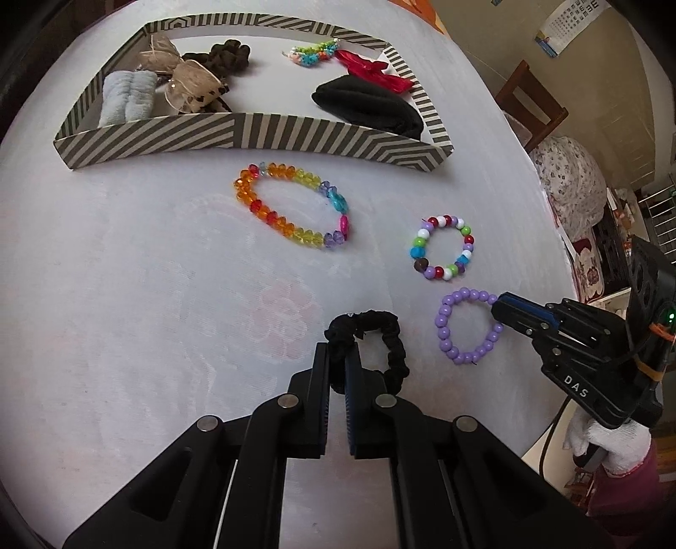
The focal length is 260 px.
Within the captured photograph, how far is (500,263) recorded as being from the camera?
241 millimetres

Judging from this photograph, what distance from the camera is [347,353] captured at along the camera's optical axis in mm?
111

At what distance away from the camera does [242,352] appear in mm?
133

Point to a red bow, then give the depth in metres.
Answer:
(372, 70), 0.215 metres

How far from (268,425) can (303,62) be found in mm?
312

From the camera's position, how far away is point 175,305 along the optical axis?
12.5 cm

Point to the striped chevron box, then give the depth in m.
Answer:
[295,142], 0.165 m

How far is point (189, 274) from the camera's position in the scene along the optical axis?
0.13 metres

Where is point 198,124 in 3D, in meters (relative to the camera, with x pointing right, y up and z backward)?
(-0.087, 0.100, -0.124)

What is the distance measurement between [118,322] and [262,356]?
9.0 cm

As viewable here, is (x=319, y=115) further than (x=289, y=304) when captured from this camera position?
Yes

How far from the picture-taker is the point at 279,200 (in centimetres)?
16.2

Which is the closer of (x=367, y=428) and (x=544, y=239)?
(x=367, y=428)

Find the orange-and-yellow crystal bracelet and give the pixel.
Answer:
(291,209)

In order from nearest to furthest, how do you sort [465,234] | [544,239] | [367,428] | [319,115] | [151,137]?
[367,428] < [151,137] < [319,115] < [465,234] < [544,239]

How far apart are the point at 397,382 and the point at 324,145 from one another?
0.17m

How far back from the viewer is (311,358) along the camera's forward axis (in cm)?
14.7

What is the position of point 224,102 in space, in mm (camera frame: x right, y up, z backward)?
(-88, 139, -151)

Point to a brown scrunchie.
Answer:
(224, 55)

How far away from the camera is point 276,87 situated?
0.615ft

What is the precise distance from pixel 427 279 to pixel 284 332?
115 millimetres

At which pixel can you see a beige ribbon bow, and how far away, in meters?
[186,85], 0.123 meters

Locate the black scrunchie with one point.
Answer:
[387,338]
